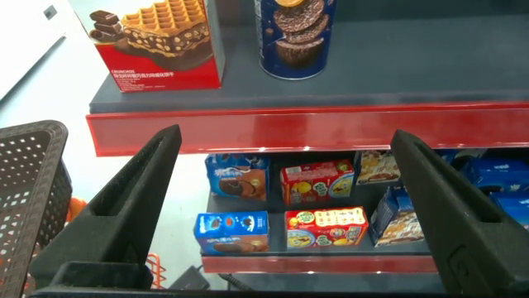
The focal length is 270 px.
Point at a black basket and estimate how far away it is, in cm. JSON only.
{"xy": [35, 185], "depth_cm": 26.6}
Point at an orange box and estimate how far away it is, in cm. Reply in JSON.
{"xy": [326, 227], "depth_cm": 49.0}
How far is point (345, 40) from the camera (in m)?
0.292
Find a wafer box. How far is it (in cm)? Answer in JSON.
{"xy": [154, 36], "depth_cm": 21.8}
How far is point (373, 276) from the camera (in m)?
0.596
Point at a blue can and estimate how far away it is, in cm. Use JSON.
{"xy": [294, 21], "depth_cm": 21.7}
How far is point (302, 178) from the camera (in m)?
0.557
